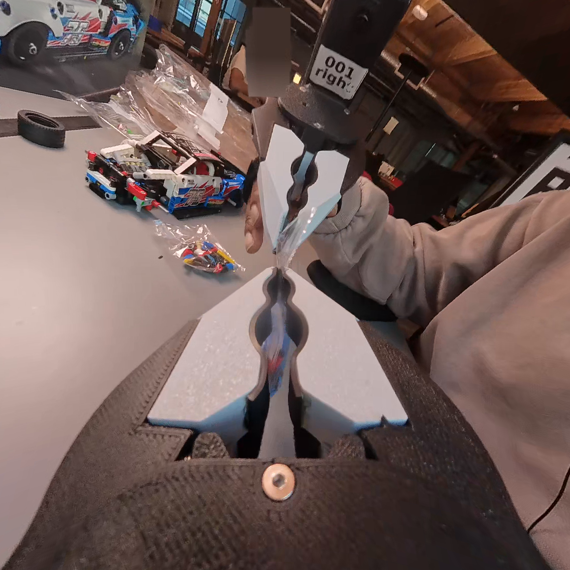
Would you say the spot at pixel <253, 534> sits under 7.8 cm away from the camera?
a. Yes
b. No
a
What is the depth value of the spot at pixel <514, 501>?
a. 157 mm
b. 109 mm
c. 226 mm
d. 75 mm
c
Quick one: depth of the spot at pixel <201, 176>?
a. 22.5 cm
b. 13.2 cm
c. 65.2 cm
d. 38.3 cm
d
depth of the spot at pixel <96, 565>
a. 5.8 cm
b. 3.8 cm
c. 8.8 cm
b
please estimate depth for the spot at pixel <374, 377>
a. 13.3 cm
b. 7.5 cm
b
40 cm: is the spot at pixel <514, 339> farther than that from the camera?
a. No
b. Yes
a
